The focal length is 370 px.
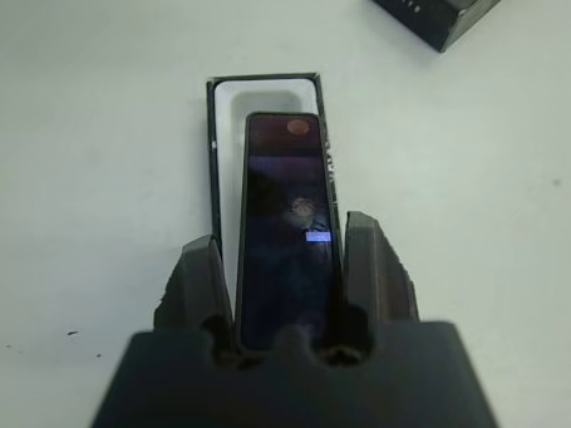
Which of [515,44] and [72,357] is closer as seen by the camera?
[72,357]

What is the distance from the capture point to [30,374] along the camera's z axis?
0.14 m

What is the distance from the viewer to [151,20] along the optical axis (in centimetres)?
20.0

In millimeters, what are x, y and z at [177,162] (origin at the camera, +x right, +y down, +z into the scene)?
(-49, -23, 175)

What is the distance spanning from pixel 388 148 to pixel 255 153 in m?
0.08

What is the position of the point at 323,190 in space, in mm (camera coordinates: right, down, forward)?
(12, -8, 123)

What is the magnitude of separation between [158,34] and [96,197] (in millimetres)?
90

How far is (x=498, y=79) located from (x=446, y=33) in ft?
0.12

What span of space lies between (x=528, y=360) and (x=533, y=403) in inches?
0.67

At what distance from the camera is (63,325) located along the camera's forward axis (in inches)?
5.92

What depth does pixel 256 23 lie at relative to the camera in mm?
202

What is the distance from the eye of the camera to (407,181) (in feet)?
0.57

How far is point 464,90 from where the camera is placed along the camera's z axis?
0.19 metres

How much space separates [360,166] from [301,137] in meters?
0.05

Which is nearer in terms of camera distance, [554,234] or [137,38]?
[554,234]

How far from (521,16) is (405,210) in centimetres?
13.8

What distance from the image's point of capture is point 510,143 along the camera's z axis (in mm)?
183

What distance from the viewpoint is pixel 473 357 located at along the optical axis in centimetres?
14.9

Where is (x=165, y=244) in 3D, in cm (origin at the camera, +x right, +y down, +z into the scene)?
(-5.2, 1.3, 16.3)

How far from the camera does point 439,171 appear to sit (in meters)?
0.18

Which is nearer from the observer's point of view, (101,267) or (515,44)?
(101,267)
